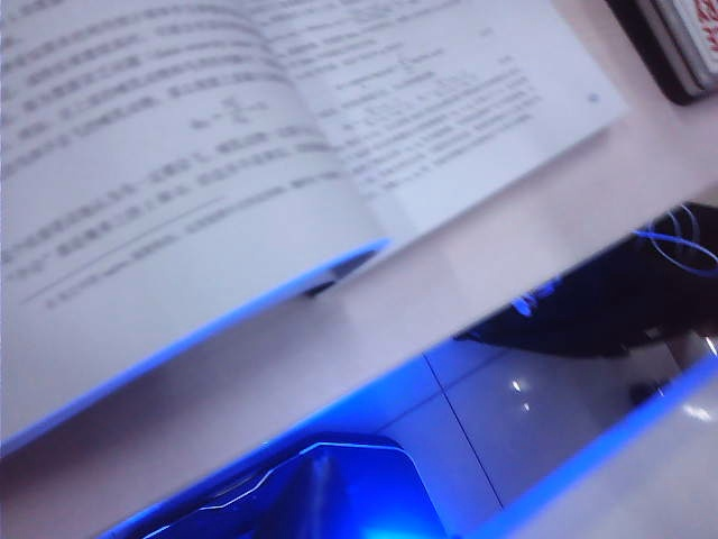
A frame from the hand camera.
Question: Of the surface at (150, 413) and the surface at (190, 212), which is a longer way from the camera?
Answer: The surface at (150, 413).

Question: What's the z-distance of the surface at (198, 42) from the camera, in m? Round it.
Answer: 0.13 meters.

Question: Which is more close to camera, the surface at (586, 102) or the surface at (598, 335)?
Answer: The surface at (586, 102).

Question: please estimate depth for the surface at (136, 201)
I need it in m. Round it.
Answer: 0.12 meters.

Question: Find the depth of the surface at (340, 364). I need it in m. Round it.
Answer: 0.19 meters.

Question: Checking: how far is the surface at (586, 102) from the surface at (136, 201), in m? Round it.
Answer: 0.23 meters.

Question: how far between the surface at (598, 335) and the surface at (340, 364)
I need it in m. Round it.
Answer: 0.82 meters.

